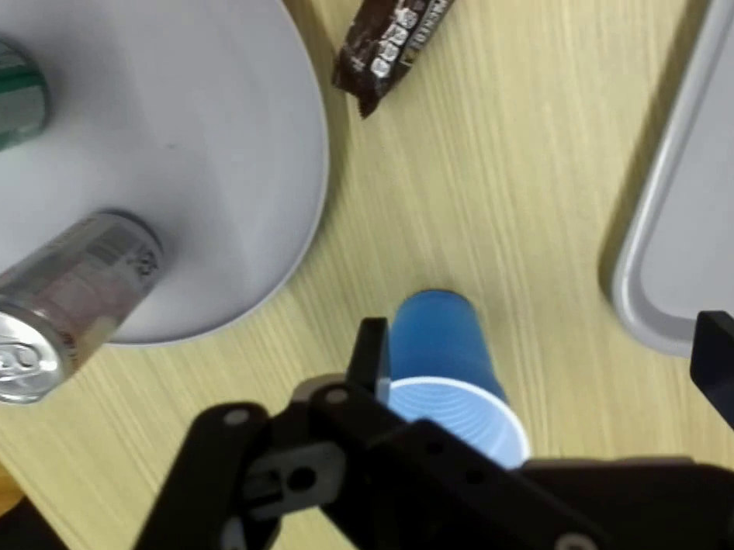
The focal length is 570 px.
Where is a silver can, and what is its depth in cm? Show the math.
Pixel: (85, 271)
Edges: (22, 261), (91, 355)
Size in pixels = sqrt((91 - 22)**2 + (355 - 261)**2) = 117 px
Actual size ~ 5.6 cm
Depth = focal length * actual size / size in pixels = 570 * 5.6 / 117 = 27.3 cm
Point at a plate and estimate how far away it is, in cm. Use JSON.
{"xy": [244, 178], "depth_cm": 32.3}
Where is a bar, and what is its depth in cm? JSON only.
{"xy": [391, 50], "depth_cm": 26.8}
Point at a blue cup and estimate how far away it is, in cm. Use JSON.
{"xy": [437, 340], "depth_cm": 28.4}
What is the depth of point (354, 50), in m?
0.273
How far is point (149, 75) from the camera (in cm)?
29.8
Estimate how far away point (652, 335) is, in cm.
35.2
